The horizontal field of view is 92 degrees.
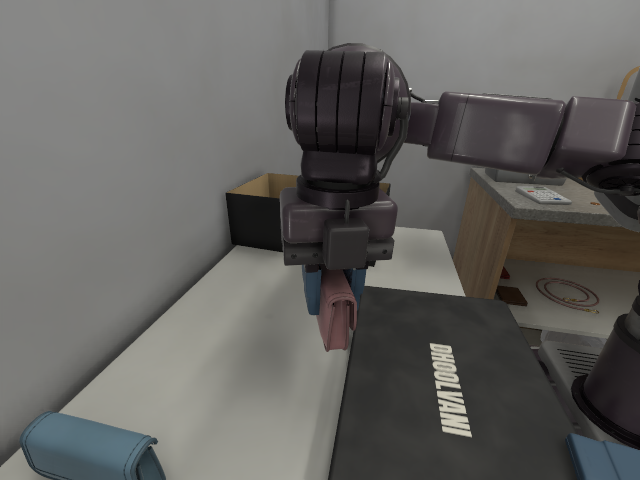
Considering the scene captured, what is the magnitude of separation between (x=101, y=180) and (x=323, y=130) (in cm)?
28.5

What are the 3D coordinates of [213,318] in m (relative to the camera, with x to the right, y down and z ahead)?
(-0.154, 0.114, 0.445)

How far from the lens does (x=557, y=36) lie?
1200 mm

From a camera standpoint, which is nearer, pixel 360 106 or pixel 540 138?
pixel 360 106

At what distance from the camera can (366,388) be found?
29.9 centimetres

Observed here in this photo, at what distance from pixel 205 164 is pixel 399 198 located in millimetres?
1221

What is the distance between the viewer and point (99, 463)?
210 mm

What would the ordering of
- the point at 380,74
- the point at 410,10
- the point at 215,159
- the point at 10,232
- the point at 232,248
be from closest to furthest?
1. the point at 380,74
2. the point at 10,232
3. the point at 215,159
4. the point at 232,248
5. the point at 410,10

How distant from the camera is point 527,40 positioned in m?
1.224

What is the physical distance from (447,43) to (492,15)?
17.8 centimetres

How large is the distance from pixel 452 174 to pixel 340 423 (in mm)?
1455

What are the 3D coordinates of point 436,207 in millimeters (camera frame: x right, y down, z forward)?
(597, -167, 1572)

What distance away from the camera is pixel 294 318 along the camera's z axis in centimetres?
44.7

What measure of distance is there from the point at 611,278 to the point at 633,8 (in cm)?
106.5

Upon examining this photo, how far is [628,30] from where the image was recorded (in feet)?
3.773

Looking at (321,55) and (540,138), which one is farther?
(540,138)

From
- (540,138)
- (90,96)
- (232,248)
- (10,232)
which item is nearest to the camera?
(10,232)

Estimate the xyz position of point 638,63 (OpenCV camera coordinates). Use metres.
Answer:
(1.227, -0.680, 1.182)

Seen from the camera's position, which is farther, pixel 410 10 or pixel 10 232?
pixel 410 10

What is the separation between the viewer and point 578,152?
0.416 metres

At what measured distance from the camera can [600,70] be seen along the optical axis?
3.984 ft

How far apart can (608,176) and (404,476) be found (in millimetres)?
472

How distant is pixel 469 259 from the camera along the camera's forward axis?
1327 mm
